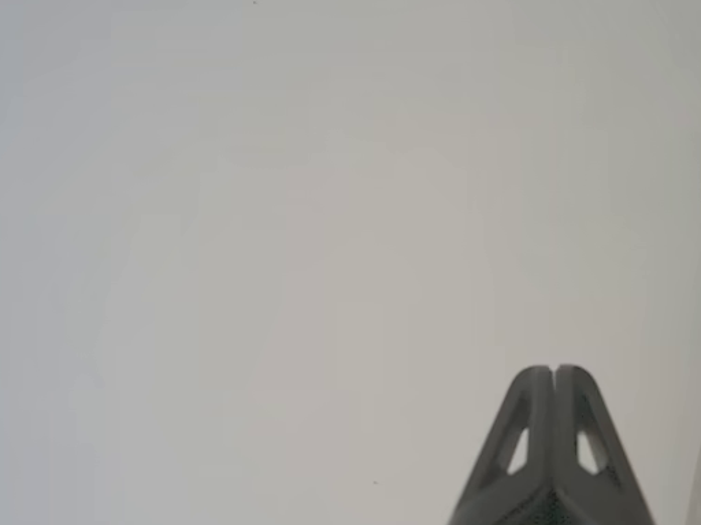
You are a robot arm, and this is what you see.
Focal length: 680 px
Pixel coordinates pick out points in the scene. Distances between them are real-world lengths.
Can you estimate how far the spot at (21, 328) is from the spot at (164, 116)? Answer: 26.4 cm
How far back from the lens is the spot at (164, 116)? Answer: 62.0 cm
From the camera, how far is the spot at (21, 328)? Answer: 73.5 cm
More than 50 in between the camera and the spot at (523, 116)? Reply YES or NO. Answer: NO
